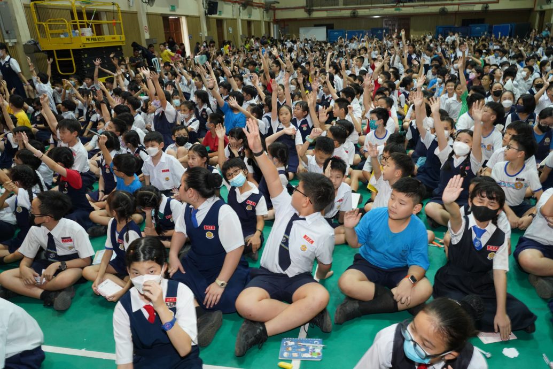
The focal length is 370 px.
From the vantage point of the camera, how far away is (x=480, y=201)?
2711mm

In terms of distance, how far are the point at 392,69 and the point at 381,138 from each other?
5736 mm

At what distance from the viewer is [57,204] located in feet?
10.7

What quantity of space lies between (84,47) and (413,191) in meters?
11.3

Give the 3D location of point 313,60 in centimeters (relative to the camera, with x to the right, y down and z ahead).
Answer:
(151, -502, 1497)

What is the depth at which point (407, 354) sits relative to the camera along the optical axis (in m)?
1.73

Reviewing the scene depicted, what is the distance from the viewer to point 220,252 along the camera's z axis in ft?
10.3

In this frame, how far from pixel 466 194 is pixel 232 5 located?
23.1m

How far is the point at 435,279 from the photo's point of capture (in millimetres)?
3104

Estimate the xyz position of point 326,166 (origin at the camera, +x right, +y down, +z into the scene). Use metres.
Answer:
(0.51, -0.19, 3.75)

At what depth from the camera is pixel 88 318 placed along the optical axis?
10.5ft

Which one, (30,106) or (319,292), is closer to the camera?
(319,292)

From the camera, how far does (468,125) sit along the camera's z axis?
17.7 ft

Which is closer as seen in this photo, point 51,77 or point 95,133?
point 95,133

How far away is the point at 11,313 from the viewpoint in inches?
88.1

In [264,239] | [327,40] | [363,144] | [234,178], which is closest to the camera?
[234,178]

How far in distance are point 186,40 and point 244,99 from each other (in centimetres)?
1400

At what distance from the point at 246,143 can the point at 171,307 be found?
286cm

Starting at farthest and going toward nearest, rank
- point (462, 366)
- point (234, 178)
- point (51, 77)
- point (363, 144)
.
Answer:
point (51, 77) > point (363, 144) > point (234, 178) > point (462, 366)

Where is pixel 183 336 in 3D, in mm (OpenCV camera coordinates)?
(-512, 834, 2037)

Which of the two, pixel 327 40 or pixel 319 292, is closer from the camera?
pixel 319 292

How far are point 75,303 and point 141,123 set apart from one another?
4.20 meters

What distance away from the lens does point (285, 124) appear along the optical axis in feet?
18.4
